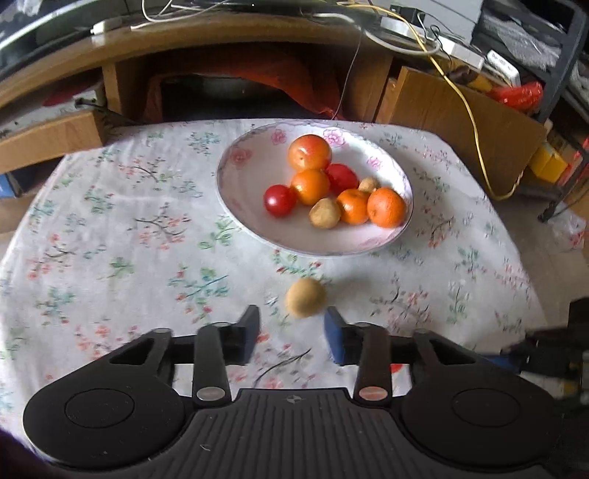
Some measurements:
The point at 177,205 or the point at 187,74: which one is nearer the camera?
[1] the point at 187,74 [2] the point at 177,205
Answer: 2
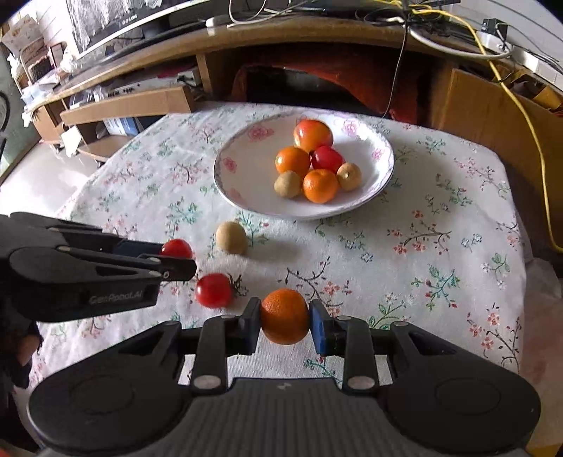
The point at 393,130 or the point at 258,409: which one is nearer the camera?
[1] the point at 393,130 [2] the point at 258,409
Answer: 2
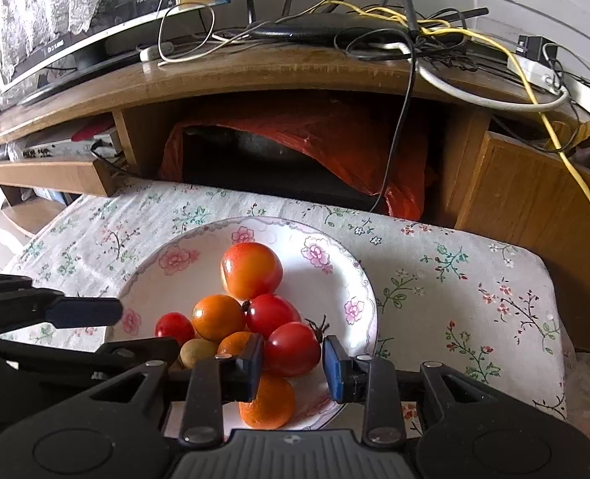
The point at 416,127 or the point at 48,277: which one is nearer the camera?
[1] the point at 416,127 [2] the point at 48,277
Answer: 2
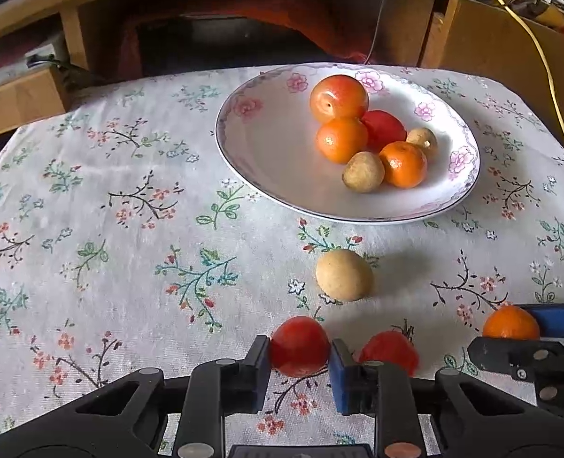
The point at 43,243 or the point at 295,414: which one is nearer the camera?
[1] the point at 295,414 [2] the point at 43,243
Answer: 1
